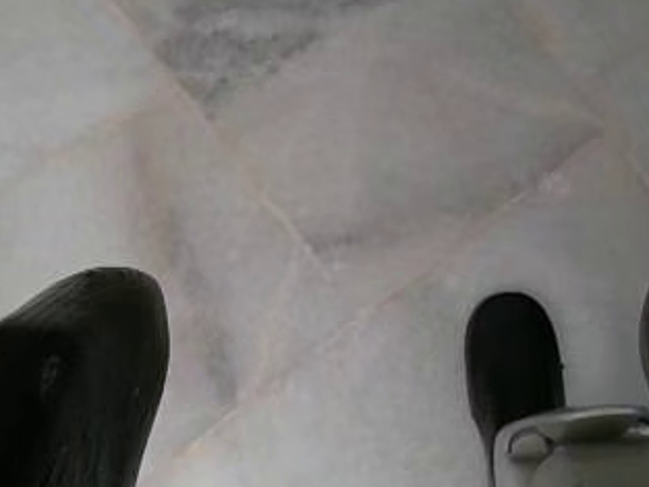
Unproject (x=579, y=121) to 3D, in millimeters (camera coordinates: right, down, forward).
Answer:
(202, -97, 659)

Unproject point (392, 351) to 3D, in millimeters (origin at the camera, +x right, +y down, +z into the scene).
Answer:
(54, 85, 663)

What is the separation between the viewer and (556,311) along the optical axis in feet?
2.136

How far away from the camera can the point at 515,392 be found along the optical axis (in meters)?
0.604

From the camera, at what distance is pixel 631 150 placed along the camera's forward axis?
25.70 inches

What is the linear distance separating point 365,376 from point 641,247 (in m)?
0.238

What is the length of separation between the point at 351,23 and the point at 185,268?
24.3 centimetres

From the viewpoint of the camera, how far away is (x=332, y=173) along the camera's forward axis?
26.82 inches

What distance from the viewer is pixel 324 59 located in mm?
690

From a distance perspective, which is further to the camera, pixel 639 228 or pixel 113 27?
pixel 113 27

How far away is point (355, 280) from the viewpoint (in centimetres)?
67.2

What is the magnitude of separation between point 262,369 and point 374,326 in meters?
0.096

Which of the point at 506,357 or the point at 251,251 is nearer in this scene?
the point at 506,357

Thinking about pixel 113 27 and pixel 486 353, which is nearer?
pixel 486 353

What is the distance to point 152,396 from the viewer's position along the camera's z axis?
98 mm

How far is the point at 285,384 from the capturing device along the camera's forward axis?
67.2 cm

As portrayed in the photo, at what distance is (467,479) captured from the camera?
2.124 ft

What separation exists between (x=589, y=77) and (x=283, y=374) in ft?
1.117

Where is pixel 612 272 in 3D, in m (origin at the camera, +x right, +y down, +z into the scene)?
(0.224, 0.022, 0.648)

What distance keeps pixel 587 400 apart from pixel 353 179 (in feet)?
0.829

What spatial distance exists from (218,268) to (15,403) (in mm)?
624
